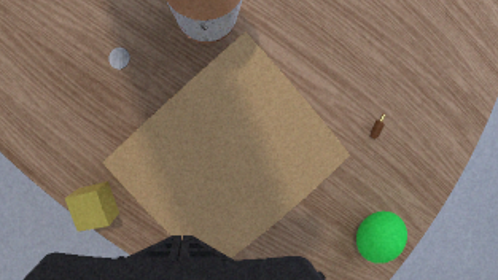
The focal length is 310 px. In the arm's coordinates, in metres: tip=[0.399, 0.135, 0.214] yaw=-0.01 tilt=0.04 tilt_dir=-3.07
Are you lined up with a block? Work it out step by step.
Block: pixel (93, 207)
Going straight down, the gripper lands at: (199, 159)
Offset right in the picture ≈ -0.119 m
Offset up in the picture ≈ -0.054 m
Picture right, in the arm's axes = (cos(yaw), sin(yaw)) = (cos(-0.01), sin(-0.01)) = (1.000, -0.010)
Picture up, in the arm's axes = (-sin(yaw), cos(yaw)) = (0.010, 1.000)
Move = offset right · picture right + offset up · picture up = -0.119 · (1.000, -0.010) + (-0.054) · (0.010, 1.000) = (-0.120, -0.053) m
New position = tip + move = (0.399, 0.135) + (-0.120, -0.053) = (0.279, 0.082) m
Length of the move = √((-0.120)² + (-0.053)²) = 0.131 m
Lined up (within 0.02 m)? 0.131 ≥ 0.02, so no
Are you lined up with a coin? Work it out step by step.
Coin: pixel (119, 58)
Going straight down, the gripper lands at: (199, 159)
Offset right in the picture ≈ -0.092 m
Offset up in the picture ≈ 0.112 m
Picture right, in the arm's axes = (cos(yaw), sin(yaw)) = (cos(-0.01), sin(-0.01)) = (1.000, -0.010)
Picture up, in the arm's axes = (-sin(yaw), cos(yaw)) = (0.010, 1.000)
Move = offset right · picture right + offset up · picture up = -0.092 · (1.000, -0.010) + 0.112 · (0.010, 1.000) = (-0.091, 0.113) m
New position = tip + move = (0.399, 0.135) + (-0.091, 0.113) = (0.308, 0.248) m
Length of the move = √((-0.091)² + 0.113²) = 0.145 m
Lined up (within 0.02 m)? 0.145 ≥ 0.02, so no
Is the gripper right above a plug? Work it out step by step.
Plug: pixel (378, 126)
Going straight down, the gripper lands at: (199, 159)
Offset right in the picture ≈ 0.214 m
Offset up in the picture ≈ 0.027 m
Picture right, in the arm's axes = (cos(yaw), sin(yaw)) = (cos(-0.01), sin(-0.01)) = (1.000, -0.010)
Picture up, in the arm's axes = (-sin(yaw), cos(yaw)) = (0.010, 1.000)
Move = offset right · picture right + offset up · picture up = 0.214 · (1.000, -0.010) + 0.027 · (0.010, 1.000) = (0.214, 0.025) m
New position = tip + move = (0.399, 0.135) + (0.214, 0.025) = (0.613, 0.160) m
Length of the move = √(0.214² + 0.025²) = 0.215 m
Lined up (within 0.02 m)? 0.215 ≥ 0.02, so no
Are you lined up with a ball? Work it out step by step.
Ball: pixel (381, 237)
Going straight down, the gripper lands at: (199, 159)
Offset right in the picture ≈ 0.205 m
Offset up in the picture ≈ -0.096 m
Picture right, in the arm's axes = (cos(yaw), sin(yaw)) = (cos(-0.01), sin(-0.01)) = (1.000, -0.010)
Picture up, in the arm's axes = (-sin(yaw), cos(yaw)) = (0.010, 1.000)
Move = offset right · picture right + offset up · picture up = 0.205 · (1.000, -0.010) + (-0.096) · (0.010, 1.000) = (0.204, -0.098) m
New position = tip + move = (0.399, 0.135) + (0.204, -0.098) = (0.603, 0.037) m
Length of the move = √(0.204² + (-0.098)²) = 0.226 m
Lined up (within 0.02 m)? 0.226 ≥ 0.02, so no
